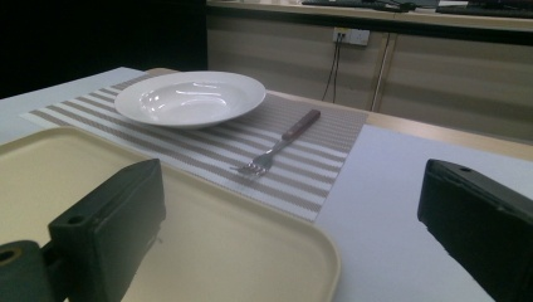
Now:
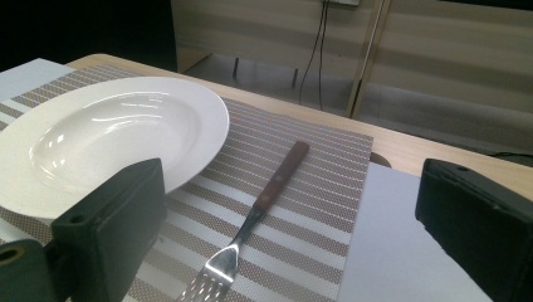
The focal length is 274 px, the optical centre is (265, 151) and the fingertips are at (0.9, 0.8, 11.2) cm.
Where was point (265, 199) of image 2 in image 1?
[290, 133]
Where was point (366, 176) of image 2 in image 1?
[361, 130]
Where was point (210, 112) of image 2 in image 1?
[252, 90]
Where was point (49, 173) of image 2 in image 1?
[149, 113]
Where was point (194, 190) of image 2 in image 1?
[240, 131]
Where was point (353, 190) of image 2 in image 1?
[351, 135]
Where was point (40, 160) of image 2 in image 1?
[145, 106]
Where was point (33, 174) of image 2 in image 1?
[140, 112]
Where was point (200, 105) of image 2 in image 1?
[246, 87]
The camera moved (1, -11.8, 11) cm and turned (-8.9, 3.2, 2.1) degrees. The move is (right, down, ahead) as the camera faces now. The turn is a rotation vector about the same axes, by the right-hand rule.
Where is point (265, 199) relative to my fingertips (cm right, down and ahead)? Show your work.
Same point in image 1: (290, 133)
Lens distortion: small
Corrected for the turn = (290, 133) rotated by (8.9, -3.2, -2.1) degrees = (274, 89)
Disparity in y = 89 - 199 = -110 px
Pixels from centre = 89 - 151 = -62 px
Depth = (focal length * move down - pixels from centre * move ahead) / disparity = (274 * (-11.8) - (-62) * 11) / (-110) = (-3233.2 - (-682)) / (-110) = -2551.2 / (-110) = 23.2 cm
Right of the camera = (x - centre x) * depth / focal length = (265 - 265) * 23.2 / 274 = 0.0 cm
Down from the camera = (y - centre y) * depth / focal length = (199 - 151) * 23.2 / 274 = 4.1 cm
From the fingertips = (right, down, depth) - fingertips = (0.0, 4.1, 23.2) - (0.9, 0.8, 11.2) = (-0.9, 3.3, 12.0) cm
If I closed now, would that point be between the fingertips? no
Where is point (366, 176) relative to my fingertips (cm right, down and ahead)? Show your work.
Same point in image 1: (361, 130)
Lens distortion: small
Corrected for the turn = (361, 130) rotated by (8.9, -3.2, -2.1) degrees = (345, 84)
Disparity in y = 84 - 176 = -92 px
Pixels from centre = 84 - 151 = -67 px
Depth = (focal length * move down - pixels from centre * move ahead) / disparity = (274 * (-11.8) - (-67) * 11) / (-92) = (-3233.2 - (-737)) / (-92) = -2496.2 / (-92) = 27.1 cm
Right of the camera = (x - centre x) * depth / focal length = (366 - 265) * 27.1 / 274 = 10.0 cm
Down from the camera = (y - centre y) * depth / focal length = (176 - 151) * 27.1 / 274 = 2.5 cm
From the fingertips = (right, down, depth) - fingertips = (10.0, 2.5, 27.1) - (0.9, 0.8, 11.2) = (9.1, 1.7, 15.9) cm
If I closed now, would that point be between the fingertips? no
